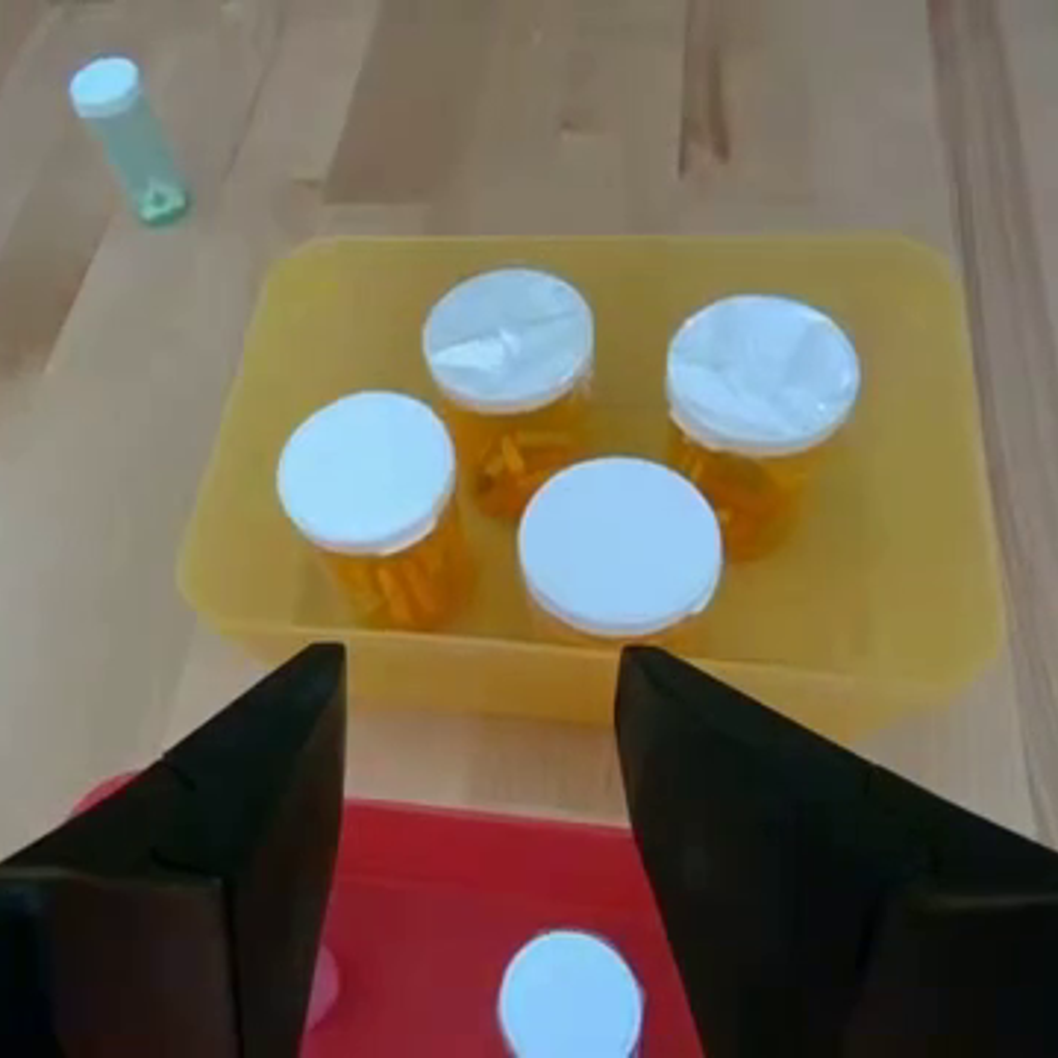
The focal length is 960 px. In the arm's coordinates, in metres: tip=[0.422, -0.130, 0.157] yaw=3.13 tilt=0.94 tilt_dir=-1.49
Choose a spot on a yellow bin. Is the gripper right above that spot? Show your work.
Yellow bin: at (915, 633)
Where the gripper would land: (519, 958)
Offset right in the image ≈ 0.108 m
Offset up in the image ≈ 0.069 m
Image right, in the arm's axes = (cos(yaw), sin(yaw)) = (cos(3.13), sin(3.13)) = (-1.000, 0.012)
Image up, in the arm's axes = (-sin(yaw), cos(yaw)) = (-0.012, -1.000)
Move = offset right × image right + offset up × image up = 0.108 × (-1.000, 0.012) + 0.069 × (-0.012, -1.000) = (-0.109, -0.068) m
Goal = tip + move = (0.422, -0.130) + (-0.109, -0.068) = (0.313, -0.198) m
Distance to move = √((-0.109)² + (-0.068)²) = 0.128 m
Lined up (within 0.02 m)? 0.128 ≥ 0.02, so no
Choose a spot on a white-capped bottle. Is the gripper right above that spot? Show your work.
White-capped bottle: at (568, 994)
Where the gripper would land: (519, 958)
Offset right in the image ≈ 0.010 m
Offset up in the image ≈ -0.018 m
Image right, in the arm's axes = (cos(yaw), sin(yaw)) = (cos(3.13), sin(3.13)) = (-1.000, 0.012)
Image up, in the arm's axes = (-sin(yaw), cos(yaw)) = (-0.012, -1.000)
Move = offset right × image right + offset up × image up = 0.010 × (-1.000, 0.012) + (-0.018) × (-0.012, -1.000) = (-0.010, 0.018) m
Goal = tip + move = (0.422, -0.130) + (-0.010, 0.018) = (0.412, -0.112) m
Distance to move = √((-0.010)² + 0.018²) = 0.021 m
Lined up (within 0.02 m)? 0.021 ≥ 0.02, so no
